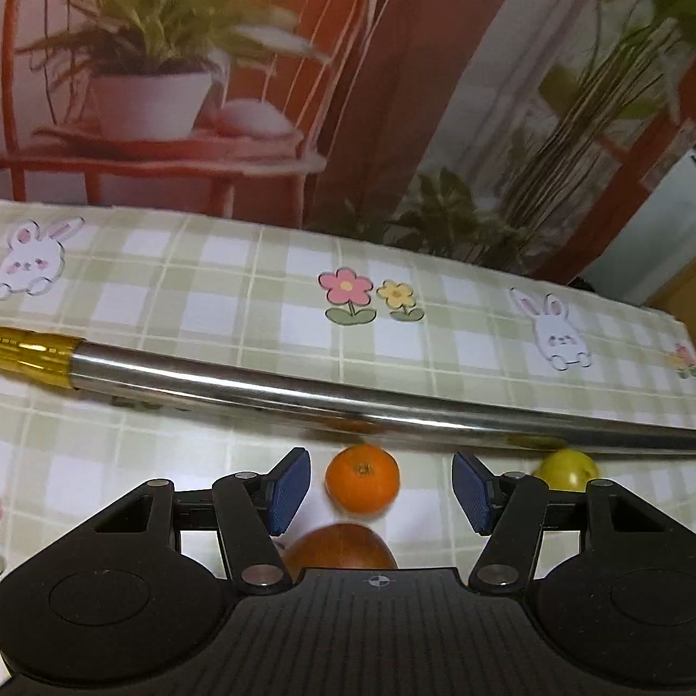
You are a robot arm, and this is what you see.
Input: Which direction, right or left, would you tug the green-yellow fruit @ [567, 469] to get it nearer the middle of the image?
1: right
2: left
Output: 2
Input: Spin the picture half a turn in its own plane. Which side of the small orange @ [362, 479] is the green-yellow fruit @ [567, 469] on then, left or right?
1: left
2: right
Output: 1
